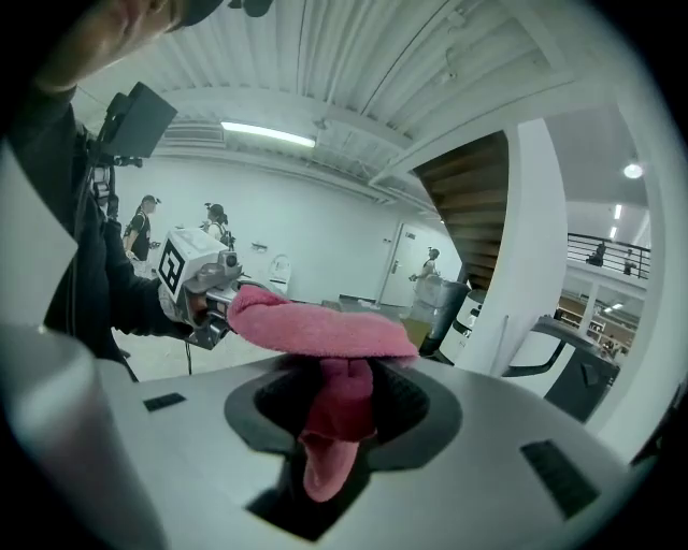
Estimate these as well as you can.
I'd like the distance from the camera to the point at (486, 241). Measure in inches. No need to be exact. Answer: Close to 75 inches.
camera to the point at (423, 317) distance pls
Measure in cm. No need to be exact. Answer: The camera is 222 centimetres from the point at (423, 317).
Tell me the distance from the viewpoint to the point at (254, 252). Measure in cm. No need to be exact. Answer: 292 centimetres.
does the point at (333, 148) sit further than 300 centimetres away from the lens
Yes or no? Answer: No
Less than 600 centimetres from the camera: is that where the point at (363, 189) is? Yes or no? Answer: Yes
